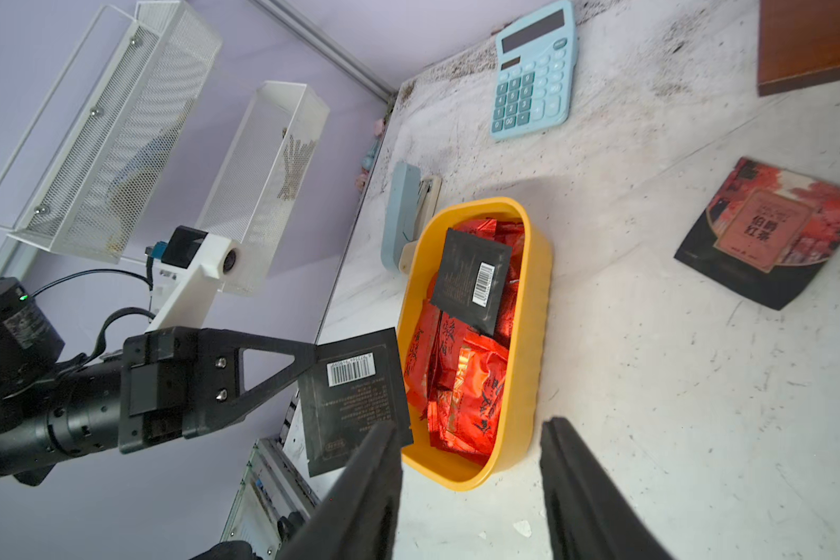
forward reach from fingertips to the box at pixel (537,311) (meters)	0.203
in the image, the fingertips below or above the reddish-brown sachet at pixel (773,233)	below
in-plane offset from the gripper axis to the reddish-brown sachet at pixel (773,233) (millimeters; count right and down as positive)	(+213, +22)
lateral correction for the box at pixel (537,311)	right
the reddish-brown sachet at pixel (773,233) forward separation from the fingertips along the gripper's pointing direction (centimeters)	16.2
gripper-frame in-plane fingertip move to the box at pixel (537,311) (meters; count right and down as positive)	(+0.063, +0.117)
